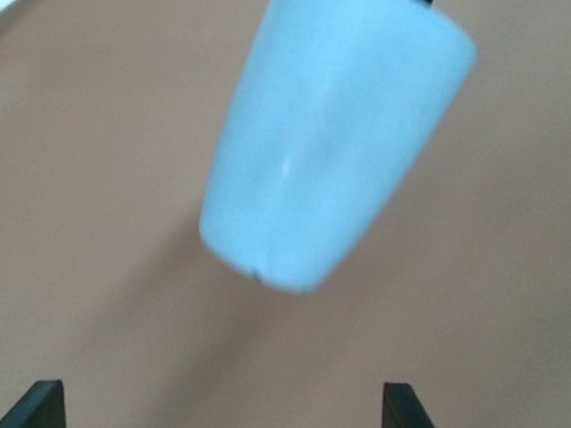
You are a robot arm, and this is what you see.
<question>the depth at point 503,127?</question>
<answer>31 inches</answer>
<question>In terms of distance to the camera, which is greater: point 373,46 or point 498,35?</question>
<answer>point 498,35</answer>
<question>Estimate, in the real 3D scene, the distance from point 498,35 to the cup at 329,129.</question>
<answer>26 inches</answer>
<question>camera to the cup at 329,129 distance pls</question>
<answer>11 inches</answer>
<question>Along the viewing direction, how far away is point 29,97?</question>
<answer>26 inches</answer>
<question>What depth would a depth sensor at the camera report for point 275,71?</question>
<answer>11 inches</answer>
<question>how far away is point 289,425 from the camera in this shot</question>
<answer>25 inches</answer>
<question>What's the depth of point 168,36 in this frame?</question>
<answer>28 inches</answer>
